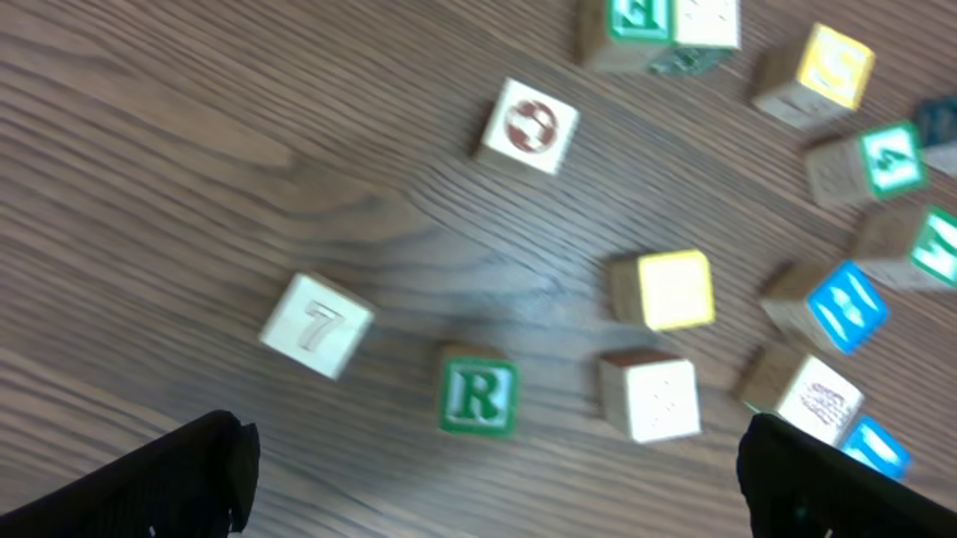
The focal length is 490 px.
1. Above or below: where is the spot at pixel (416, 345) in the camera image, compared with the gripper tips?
above
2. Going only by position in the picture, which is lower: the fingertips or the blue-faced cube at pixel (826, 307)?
the fingertips
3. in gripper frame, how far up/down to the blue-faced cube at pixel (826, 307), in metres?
down: 0.035
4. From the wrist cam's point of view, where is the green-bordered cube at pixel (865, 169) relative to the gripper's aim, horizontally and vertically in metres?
right: 0.174; up: 0.018
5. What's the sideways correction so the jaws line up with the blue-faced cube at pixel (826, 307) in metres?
right: 0.152
